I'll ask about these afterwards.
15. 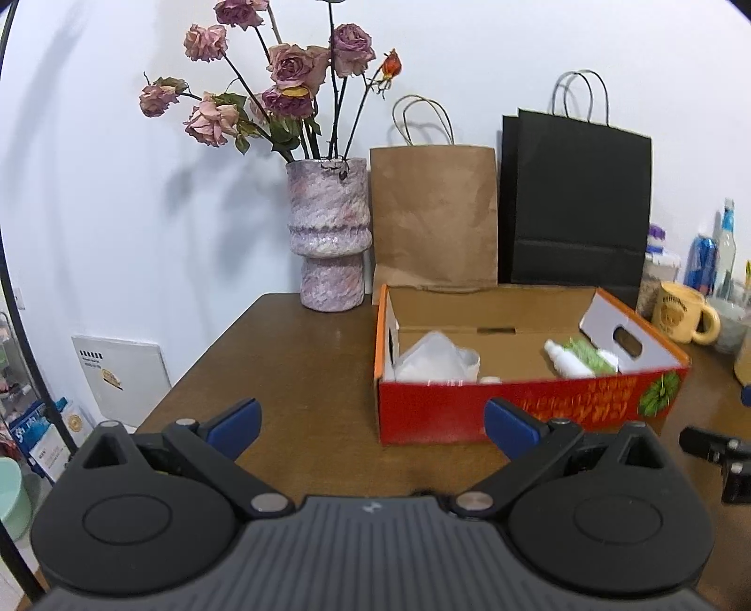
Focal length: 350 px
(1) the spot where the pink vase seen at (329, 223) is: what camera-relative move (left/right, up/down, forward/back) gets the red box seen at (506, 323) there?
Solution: left 25.8 cm, then up 14.4 cm, then forward 1.0 cm
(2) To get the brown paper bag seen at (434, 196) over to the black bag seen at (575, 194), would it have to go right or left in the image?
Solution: right
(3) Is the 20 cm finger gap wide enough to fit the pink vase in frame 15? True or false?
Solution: true
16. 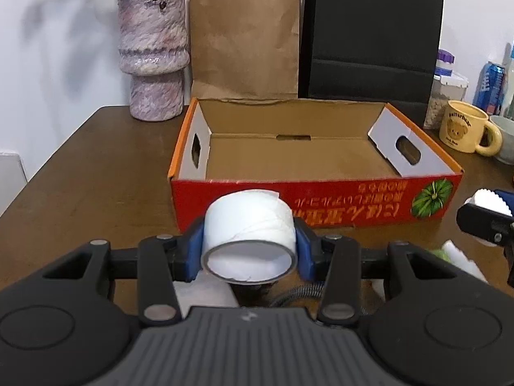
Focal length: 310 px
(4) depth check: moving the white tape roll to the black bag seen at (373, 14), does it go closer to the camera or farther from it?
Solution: farther
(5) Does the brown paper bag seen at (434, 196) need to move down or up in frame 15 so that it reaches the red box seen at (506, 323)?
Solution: down
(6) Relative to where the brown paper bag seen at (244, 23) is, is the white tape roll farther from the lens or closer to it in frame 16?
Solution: closer
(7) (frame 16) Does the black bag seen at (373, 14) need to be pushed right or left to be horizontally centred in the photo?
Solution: left
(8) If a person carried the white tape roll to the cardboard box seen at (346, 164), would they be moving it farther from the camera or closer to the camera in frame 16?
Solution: farther
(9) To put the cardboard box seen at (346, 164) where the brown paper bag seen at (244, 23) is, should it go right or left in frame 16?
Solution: left
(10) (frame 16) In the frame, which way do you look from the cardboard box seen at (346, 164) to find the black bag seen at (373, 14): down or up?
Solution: up
